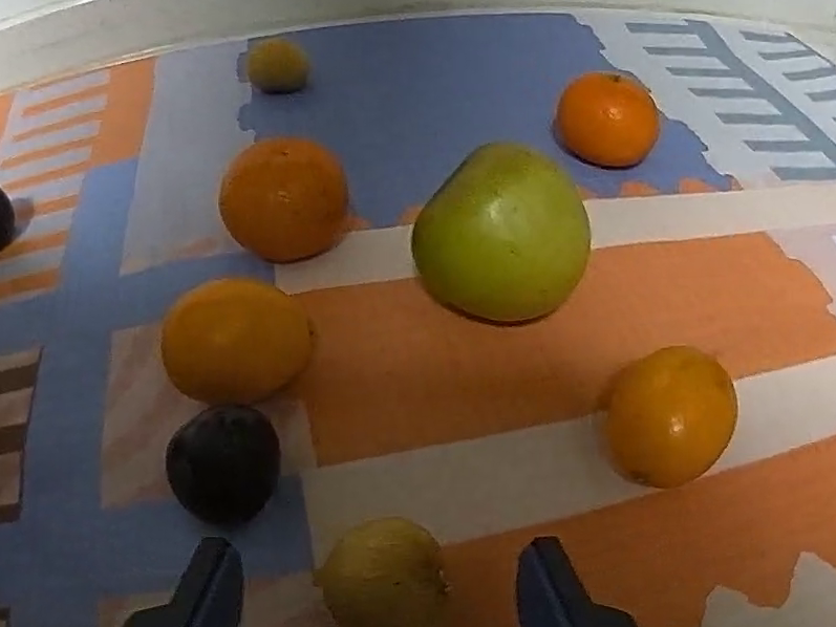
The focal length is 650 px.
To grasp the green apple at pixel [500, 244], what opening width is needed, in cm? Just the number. 4.4
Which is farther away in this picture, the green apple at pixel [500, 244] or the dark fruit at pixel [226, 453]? green apple
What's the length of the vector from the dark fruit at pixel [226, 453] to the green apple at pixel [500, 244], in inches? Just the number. 3.2
